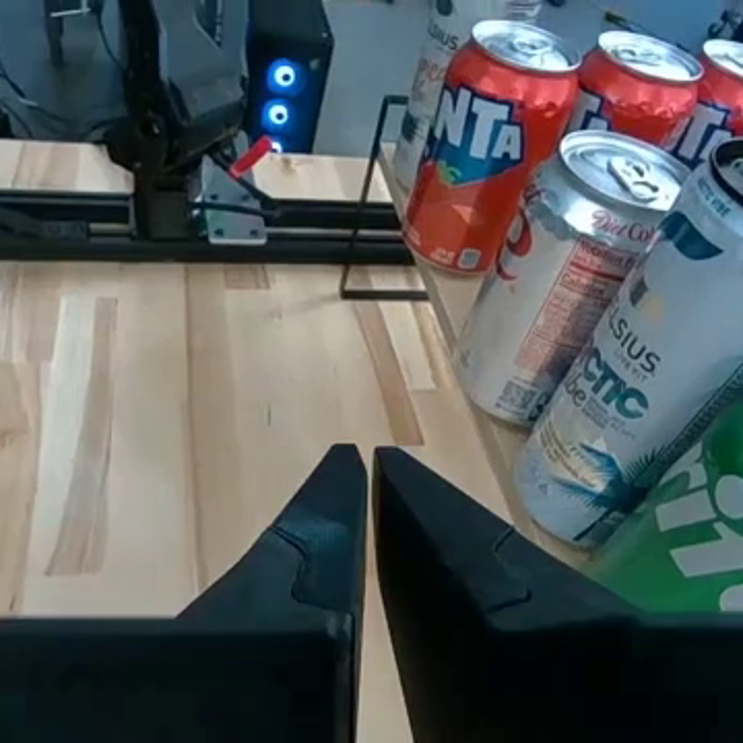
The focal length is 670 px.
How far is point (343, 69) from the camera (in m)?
2.71
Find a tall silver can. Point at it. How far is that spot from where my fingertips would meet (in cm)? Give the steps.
Where the fingertips would meet: pixel (381, 478), depth ~ 10.9 cm
Tall silver can: pixel (599, 197), depth ~ 23.5 cm
Forward = object depth - fingertip depth = 23.5 - 10.9 = 12.6 cm
Right of the fingertips ~ 8.9 cm
Down from the fingertips ~ -7.7 cm
Distance = sqrt(forward**2 + right**2 + down**2) = sqrt(12.6**2 + 8.9**2 + (-7.7)**2) = 17.2 cm
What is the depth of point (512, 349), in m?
0.28
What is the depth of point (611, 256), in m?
0.24
